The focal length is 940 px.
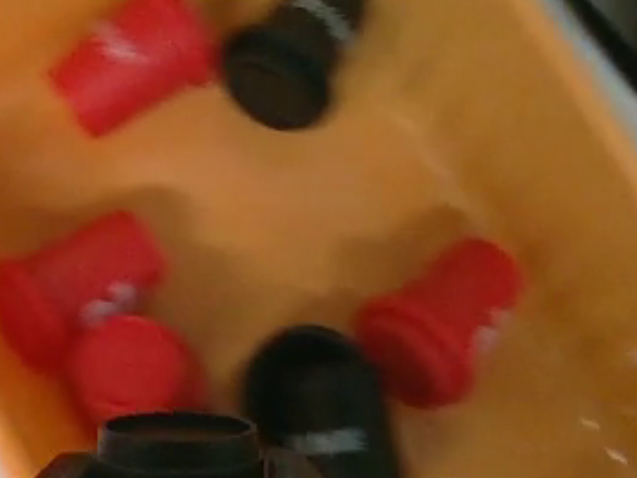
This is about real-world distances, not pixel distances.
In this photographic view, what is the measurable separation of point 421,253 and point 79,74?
11.1 centimetres

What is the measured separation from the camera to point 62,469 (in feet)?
0.425

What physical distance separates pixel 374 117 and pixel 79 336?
11.7 cm

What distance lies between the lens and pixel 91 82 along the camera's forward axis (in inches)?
10.19

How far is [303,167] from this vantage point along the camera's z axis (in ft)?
0.939

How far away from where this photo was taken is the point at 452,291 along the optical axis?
25.6 cm

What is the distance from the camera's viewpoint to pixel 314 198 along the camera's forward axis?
0.284m

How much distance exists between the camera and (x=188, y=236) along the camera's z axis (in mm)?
273

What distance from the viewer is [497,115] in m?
0.267

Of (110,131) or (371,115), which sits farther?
(371,115)

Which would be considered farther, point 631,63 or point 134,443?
point 631,63

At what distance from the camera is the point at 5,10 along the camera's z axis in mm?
244

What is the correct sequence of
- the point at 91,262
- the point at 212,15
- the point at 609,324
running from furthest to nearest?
the point at 212,15, the point at 609,324, the point at 91,262

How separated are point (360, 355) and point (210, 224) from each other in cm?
6.2

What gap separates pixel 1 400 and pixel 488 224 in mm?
154

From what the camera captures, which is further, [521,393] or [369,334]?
[521,393]

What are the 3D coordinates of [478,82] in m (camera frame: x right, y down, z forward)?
(0.042, -0.041, 0.267)

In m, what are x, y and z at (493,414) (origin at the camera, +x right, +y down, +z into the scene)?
(0.050, 0.051, 0.275)

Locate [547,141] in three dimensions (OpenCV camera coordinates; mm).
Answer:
(57, -24, 254)

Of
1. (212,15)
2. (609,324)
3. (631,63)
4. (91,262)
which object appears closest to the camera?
(91,262)

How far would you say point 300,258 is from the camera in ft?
0.913

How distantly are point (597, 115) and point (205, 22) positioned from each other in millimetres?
118

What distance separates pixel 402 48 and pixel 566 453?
126mm
